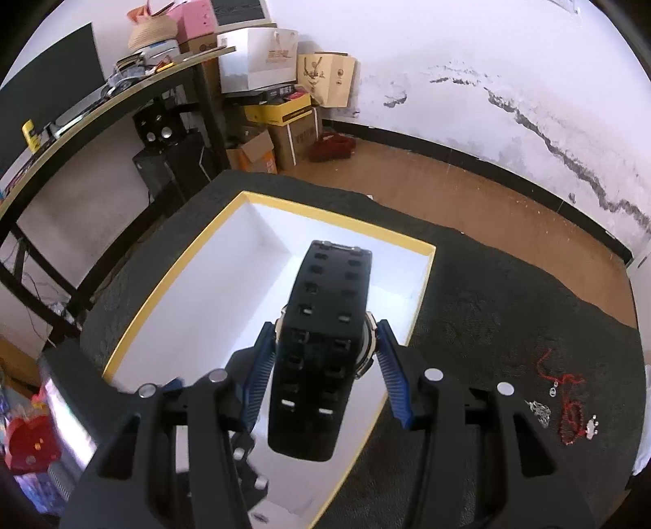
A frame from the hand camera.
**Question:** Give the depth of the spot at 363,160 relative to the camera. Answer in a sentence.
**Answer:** The depth at the spot at 363,160 is 131.1 cm.

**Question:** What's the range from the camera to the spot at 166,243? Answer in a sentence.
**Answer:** The distance from the camera to the spot at 166,243 is 40.5 cm.

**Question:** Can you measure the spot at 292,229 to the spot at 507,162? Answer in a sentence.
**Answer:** The distance of the spot at 292,229 from the spot at 507,162 is about 140.7 cm.

